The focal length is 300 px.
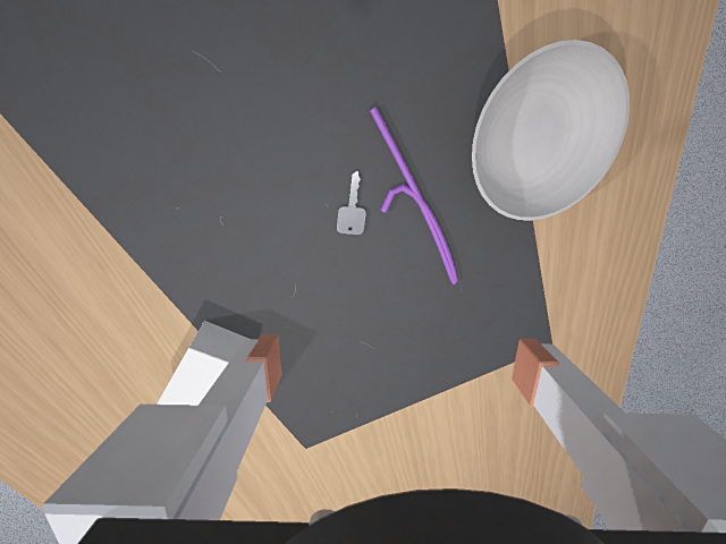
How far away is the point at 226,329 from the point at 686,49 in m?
0.501

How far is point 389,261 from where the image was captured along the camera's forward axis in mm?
315

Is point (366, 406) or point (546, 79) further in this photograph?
point (366, 406)

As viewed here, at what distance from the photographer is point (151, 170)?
0.249 meters

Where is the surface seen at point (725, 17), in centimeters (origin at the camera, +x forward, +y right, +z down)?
(92.7, 110.8, -77.8)

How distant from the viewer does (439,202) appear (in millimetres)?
294

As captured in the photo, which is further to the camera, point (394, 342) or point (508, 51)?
point (394, 342)

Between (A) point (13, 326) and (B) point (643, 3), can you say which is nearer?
(B) point (643, 3)

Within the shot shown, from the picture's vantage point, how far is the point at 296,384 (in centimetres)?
37.3

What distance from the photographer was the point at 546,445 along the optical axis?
0.509 meters

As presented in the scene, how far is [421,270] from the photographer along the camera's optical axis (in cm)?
32.5

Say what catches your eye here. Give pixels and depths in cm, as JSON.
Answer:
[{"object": "box", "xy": [201, 365], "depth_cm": 28.7}, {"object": "key", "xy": [352, 212], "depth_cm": 28.4}, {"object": "bowl", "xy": [550, 129], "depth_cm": 27.4}]

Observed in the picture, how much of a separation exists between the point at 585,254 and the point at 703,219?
1480 mm

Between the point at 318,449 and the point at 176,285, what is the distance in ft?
0.989

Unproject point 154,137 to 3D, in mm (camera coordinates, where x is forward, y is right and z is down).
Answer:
(239, -164, -106)

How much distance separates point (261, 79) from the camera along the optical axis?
23.2 centimetres

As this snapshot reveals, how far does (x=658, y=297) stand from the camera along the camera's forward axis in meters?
1.415

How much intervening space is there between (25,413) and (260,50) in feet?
1.489
